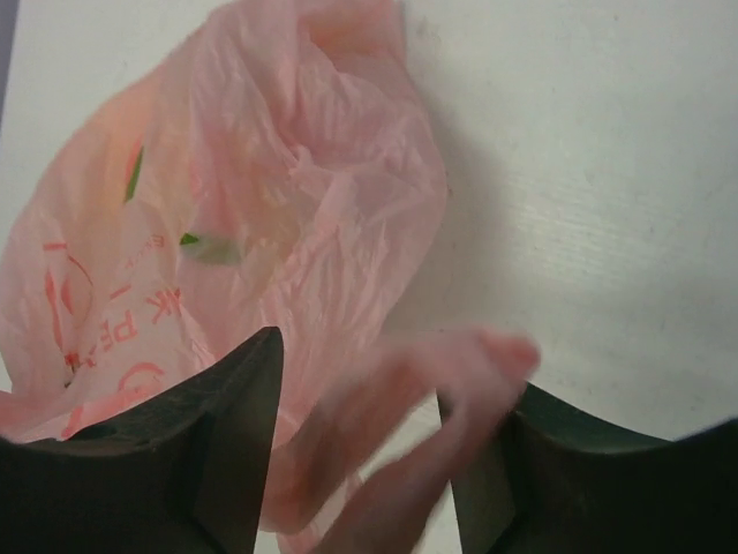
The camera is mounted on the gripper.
Tell me how far into the scene the surface at column 474, row 323 sits, measured from the camera. In m, please. Reply in plain English.
Answer:
Looking through the camera, the surface at column 474, row 323 is about 0.297 m away.
The surface at column 49, row 57 is how far from the camera? In m, please. Reply in plain English.
Answer:
The distance between the camera and the surface at column 49, row 57 comes out to 0.497 m.
What's the depth to the surface at column 165, row 237? In m, please. Reply in plain English.
Answer:
Relative to the camera, the surface at column 165, row 237 sits at a depth of 0.274 m.
Depth estimate for the surface at column 80, row 23, please. In m, please. Reply in plain English.
Answer:
The estimated depth of the surface at column 80, row 23 from the camera is 0.473 m.
For the log: distance between the surface at column 630, row 225 and the surface at column 49, row 57? In m, please. Reply in plain English.
Answer:
The distance from the surface at column 630, row 225 to the surface at column 49, row 57 is 0.552 m.
Which object, the surface at column 616, row 479 or the surface at column 75, row 59, has more distance to the camera? Reply in plain English.
Answer:
From the camera's viewpoint, the farther of the surface at column 616, row 479 and the surface at column 75, row 59 is the surface at column 75, row 59.
Report the depth value at the surface at column 630, row 225. In m, please. Reply in plain English.
Answer:
Looking through the camera, the surface at column 630, row 225 is about 0.258 m away.
Measure the surface at column 616, row 479 to the surface at column 80, row 23, straight line. In m, please. Reply in plain English.
Answer:
The distance from the surface at column 616, row 479 to the surface at column 80, row 23 is 0.583 m.
